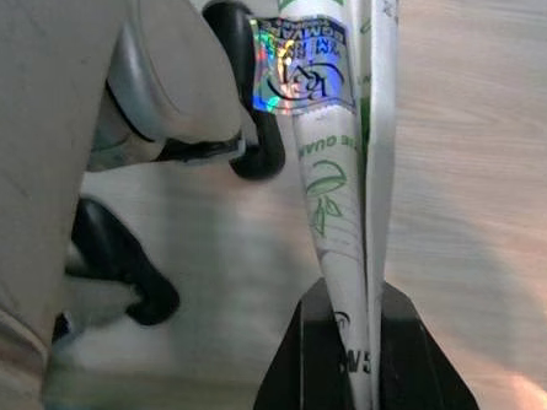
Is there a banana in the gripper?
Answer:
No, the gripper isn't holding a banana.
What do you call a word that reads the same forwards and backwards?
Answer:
A palindrome.
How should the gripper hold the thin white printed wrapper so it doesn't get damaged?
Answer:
Gently, without crushing or tearing it.
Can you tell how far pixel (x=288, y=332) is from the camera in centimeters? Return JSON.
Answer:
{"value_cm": 7.9}
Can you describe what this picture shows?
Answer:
A dark gripper holds a long white wrapper with green print and a shiny holographic label above a pale wood-look floor, with black and grey parts at the left.
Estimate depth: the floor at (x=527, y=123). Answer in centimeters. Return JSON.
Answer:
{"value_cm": 59.0}
